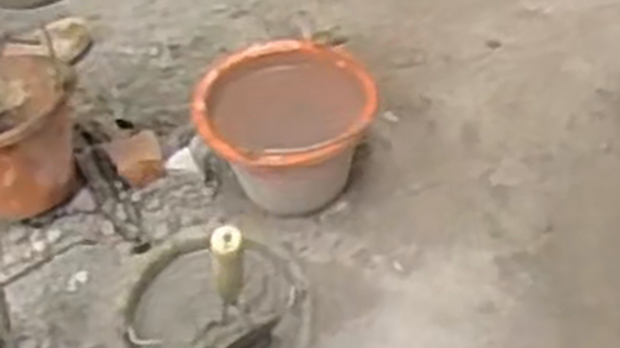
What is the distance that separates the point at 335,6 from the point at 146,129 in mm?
459

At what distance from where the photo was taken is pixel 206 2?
2.032m

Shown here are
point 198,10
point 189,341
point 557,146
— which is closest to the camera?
point 189,341

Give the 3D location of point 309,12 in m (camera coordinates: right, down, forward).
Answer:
(-0.001, -0.281, 1.967)

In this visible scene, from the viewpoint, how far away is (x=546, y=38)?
6.210ft

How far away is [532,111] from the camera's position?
1.760 meters

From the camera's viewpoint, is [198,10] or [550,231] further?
[198,10]

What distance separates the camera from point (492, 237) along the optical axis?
1.616 metres

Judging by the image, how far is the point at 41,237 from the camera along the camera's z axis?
5.514 feet

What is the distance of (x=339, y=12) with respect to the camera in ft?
6.477

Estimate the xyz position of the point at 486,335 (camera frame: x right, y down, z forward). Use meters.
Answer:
(0.238, 0.218, 1.506)

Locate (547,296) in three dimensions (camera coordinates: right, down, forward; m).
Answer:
(0.328, 0.169, 1.535)

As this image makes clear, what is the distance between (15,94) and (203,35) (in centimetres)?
38.0

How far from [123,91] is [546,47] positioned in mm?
709

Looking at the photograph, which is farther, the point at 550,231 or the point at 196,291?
the point at 550,231

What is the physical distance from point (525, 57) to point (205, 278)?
753 millimetres

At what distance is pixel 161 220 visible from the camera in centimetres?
168.7

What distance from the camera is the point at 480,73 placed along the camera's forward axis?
185.7cm

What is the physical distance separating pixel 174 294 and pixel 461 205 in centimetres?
47.8

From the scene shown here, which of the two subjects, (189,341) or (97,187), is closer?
(189,341)

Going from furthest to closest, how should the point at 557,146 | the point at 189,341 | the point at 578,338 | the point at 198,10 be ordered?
the point at 198,10, the point at 557,146, the point at 578,338, the point at 189,341

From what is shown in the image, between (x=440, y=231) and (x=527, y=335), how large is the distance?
0.853 feet

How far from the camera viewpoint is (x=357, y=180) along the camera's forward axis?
1.696 metres
